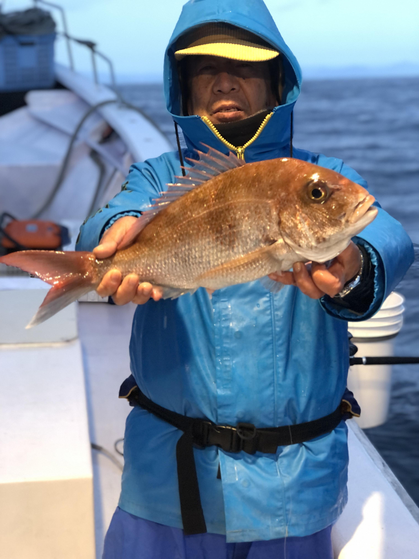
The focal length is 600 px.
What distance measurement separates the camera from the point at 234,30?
2.02m

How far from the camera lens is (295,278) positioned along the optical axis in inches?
60.7

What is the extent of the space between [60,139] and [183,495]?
6.56 metres

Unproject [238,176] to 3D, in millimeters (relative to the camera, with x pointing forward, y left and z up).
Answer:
(1514, -74, 261)

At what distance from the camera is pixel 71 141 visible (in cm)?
663

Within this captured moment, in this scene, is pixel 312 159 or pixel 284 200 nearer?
pixel 284 200

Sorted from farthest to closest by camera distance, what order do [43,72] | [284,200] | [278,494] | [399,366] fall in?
[43,72]
[399,366]
[278,494]
[284,200]

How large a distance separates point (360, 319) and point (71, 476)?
1.07 meters

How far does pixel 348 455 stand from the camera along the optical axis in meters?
2.11

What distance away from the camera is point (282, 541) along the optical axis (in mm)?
1898

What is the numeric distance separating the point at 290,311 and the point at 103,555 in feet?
3.51

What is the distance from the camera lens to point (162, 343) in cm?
192

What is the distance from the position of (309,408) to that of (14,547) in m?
1.09

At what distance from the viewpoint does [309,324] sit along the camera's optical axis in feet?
6.11

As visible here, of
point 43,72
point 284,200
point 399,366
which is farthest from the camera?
point 43,72

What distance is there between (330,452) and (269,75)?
133 centimetres

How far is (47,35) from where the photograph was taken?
8555mm

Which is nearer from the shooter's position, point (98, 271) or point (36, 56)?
point (98, 271)

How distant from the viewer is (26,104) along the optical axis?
865 centimetres

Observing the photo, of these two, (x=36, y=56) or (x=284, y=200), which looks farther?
(x=36, y=56)

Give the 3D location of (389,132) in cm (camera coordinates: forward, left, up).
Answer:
(2892, -867, 711)

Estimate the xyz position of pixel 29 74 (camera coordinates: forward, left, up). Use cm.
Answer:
(857, 257, 293)

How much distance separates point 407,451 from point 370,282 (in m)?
4.55
